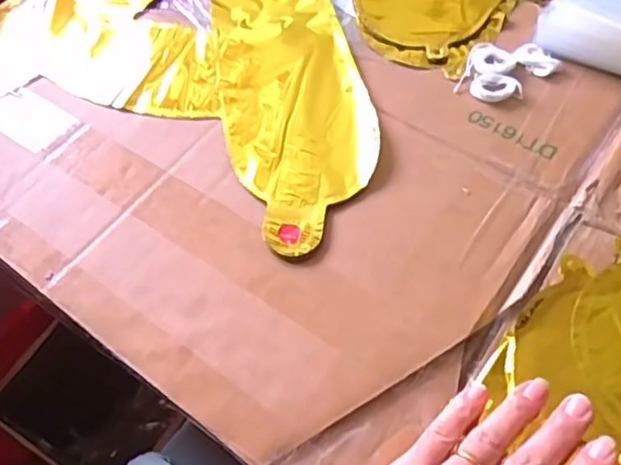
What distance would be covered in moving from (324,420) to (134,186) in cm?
21.3

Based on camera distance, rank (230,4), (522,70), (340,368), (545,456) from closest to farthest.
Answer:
(545,456), (340,368), (522,70), (230,4)

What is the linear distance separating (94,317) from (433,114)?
277 millimetres

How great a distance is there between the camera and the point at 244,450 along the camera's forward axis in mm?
343

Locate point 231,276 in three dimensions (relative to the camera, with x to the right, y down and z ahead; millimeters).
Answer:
(-50, 28, 403)

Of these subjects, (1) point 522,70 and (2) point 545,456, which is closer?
(2) point 545,456

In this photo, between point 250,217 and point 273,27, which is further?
point 273,27

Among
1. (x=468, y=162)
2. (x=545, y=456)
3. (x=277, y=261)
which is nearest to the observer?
(x=545, y=456)

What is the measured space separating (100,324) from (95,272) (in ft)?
0.128

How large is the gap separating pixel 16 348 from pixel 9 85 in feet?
1.460

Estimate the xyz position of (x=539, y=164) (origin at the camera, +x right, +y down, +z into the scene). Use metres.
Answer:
(0.156, -0.047, 0.449)

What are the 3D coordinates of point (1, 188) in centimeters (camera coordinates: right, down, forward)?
(-22.8, -3.3, 45.4)

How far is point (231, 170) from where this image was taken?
1.481 ft

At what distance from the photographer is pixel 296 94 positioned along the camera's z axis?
1.602ft

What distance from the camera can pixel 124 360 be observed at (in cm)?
37.3

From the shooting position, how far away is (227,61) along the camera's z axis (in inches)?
20.30

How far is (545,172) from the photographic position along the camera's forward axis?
0.445 m

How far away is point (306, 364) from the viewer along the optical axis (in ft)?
1.214

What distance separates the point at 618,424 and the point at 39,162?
413 mm

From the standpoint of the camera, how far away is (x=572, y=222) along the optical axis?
42.2cm

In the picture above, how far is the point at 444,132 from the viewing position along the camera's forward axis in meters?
0.463

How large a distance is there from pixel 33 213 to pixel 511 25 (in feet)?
1.324

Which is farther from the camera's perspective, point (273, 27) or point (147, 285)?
point (273, 27)
